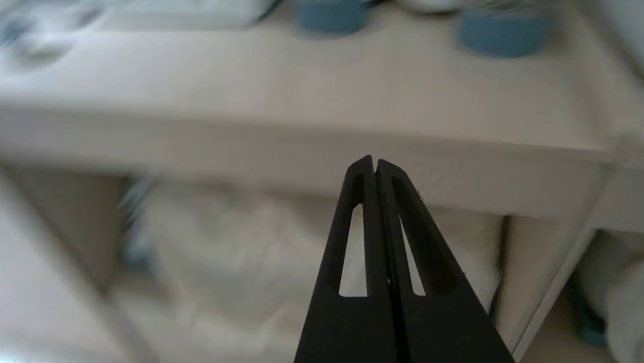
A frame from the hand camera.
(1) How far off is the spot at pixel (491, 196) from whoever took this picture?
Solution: 43 centimetres.
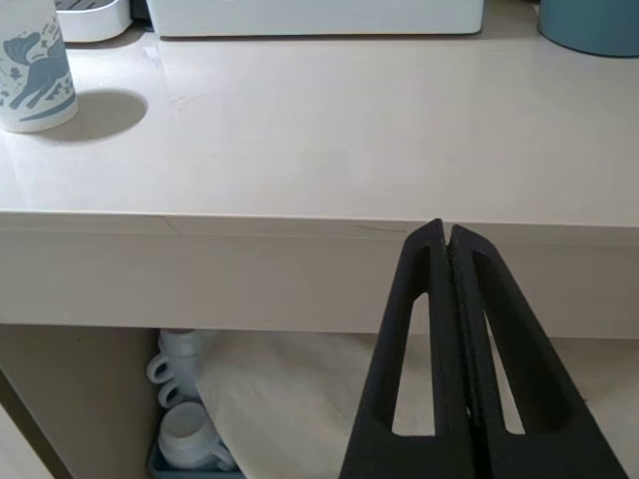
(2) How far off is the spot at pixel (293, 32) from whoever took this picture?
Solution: 54 centimetres.
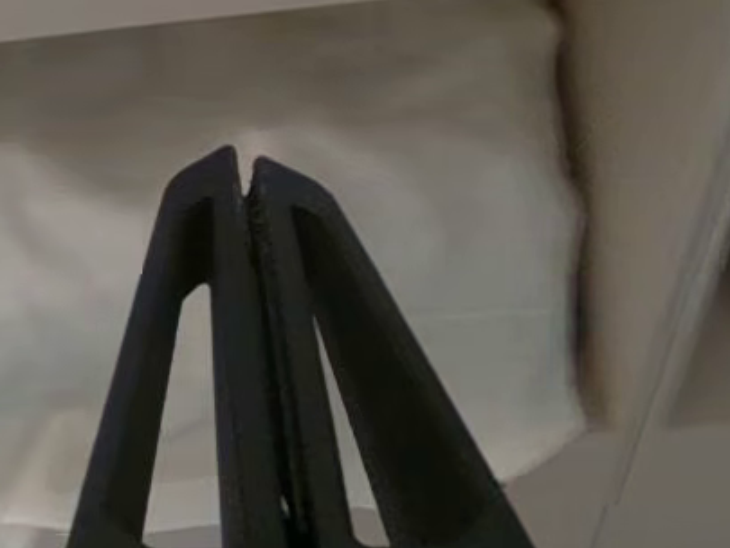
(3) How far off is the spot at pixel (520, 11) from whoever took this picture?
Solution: 84 centimetres.
